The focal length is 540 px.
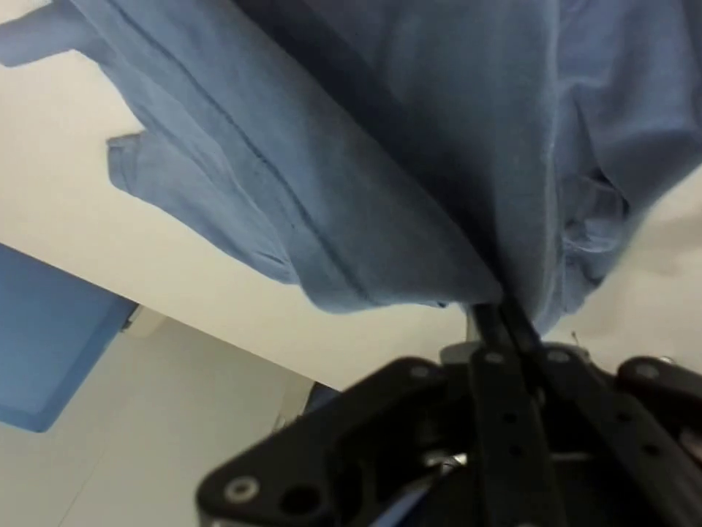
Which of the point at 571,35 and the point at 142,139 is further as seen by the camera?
the point at 142,139

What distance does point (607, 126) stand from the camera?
0.30 m

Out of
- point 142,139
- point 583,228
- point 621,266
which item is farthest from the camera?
point 142,139

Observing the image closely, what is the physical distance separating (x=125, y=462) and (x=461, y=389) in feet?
5.19

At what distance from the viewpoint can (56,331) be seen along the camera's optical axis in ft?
3.09

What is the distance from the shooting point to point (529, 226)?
16.9 centimetres

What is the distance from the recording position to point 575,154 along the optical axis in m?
0.33

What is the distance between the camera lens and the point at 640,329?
458 mm

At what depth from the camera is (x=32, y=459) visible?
1.39 metres

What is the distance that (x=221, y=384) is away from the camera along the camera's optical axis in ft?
5.64

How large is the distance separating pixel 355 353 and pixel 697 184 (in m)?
0.43

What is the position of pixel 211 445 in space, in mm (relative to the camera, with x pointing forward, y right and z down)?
(1613, -405, 534)

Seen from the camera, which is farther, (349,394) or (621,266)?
(621,266)

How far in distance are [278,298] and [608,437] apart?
0.55 metres

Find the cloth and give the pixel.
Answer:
(391, 241)

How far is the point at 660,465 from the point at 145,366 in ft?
5.61

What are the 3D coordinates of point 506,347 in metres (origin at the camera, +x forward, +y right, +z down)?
(0.131, 0.039, 0.021)

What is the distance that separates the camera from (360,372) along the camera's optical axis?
71.2 centimetres
